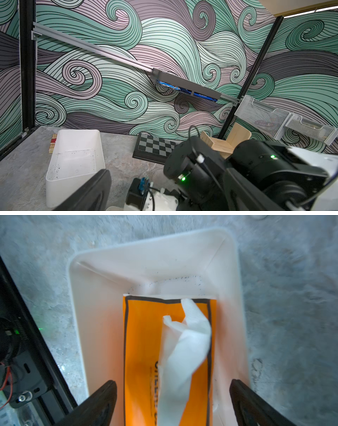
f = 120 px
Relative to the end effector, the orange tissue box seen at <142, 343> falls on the left.
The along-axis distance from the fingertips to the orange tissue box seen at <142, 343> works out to 2.0 cm.
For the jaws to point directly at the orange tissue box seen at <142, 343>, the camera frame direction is up.
